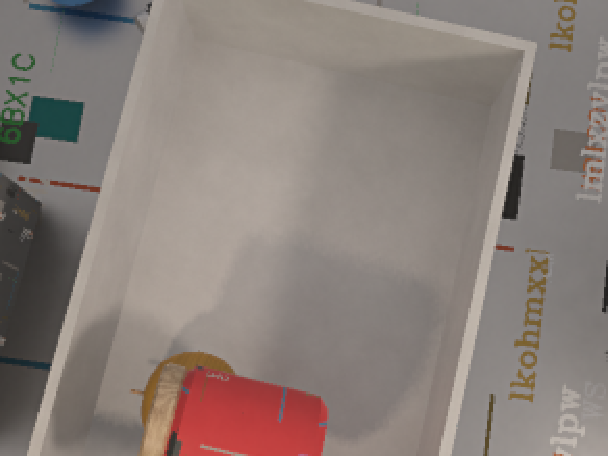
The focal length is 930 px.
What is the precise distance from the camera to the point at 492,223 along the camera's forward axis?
1.990ft

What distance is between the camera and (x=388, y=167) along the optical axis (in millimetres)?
735

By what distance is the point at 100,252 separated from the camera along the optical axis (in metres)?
0.620

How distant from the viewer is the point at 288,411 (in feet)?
1.837

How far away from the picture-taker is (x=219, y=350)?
0.709m
